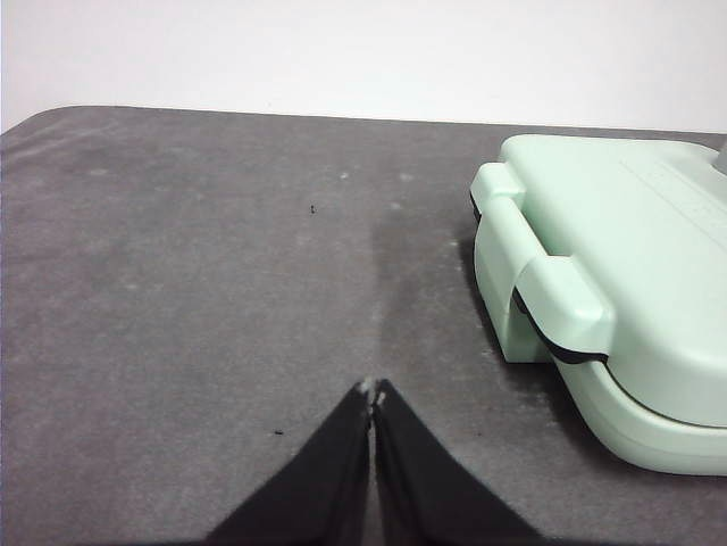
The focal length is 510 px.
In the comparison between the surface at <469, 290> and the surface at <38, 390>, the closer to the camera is the surface at <38, 390>.
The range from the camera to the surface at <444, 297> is 14.0 in.
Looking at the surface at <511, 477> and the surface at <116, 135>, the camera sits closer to the surface at <511, 477>.
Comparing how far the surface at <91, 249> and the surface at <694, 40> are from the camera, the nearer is the surface at <91, 249>.
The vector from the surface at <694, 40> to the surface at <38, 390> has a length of 31.2 in.
